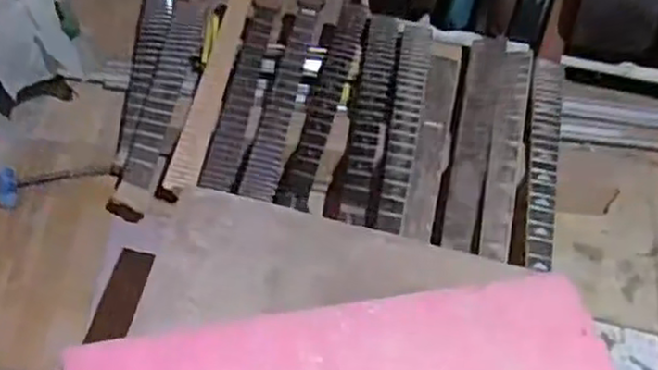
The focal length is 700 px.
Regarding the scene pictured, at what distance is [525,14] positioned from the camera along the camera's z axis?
1.442 meters

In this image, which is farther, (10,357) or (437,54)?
(437,54)

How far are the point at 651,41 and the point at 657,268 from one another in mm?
414

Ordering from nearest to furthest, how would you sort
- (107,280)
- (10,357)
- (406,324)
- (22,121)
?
(406,324), (10,357), (107,280), (22,121)

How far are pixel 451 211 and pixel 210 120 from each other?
0.456 meters

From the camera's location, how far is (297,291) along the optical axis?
730 mm

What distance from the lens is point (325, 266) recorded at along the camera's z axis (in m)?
0.746

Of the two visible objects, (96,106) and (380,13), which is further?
(380,13)

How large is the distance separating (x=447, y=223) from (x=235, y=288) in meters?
0.574

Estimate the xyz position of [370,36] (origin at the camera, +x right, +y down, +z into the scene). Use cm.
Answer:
(7.7, -29.6, 145.0)

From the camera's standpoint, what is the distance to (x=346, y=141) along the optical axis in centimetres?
129.2

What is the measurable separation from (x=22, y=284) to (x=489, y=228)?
79.5cm

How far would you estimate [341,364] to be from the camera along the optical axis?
2.212 ft

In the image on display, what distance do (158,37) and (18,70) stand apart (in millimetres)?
313

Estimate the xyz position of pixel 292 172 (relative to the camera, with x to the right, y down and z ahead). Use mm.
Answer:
(-68, -22, 1258)

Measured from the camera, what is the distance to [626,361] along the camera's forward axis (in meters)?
1.190

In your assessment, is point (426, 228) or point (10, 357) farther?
point (426, 228)

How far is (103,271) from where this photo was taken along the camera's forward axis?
3.788 feet

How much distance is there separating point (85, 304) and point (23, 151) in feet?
1.104

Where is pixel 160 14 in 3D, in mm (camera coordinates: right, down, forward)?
(-359, -363, 1476)

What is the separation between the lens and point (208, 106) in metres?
1.293

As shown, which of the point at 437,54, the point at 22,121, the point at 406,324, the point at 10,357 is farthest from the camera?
the point at 437,54

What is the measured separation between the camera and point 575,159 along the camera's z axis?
136.3 centimetres
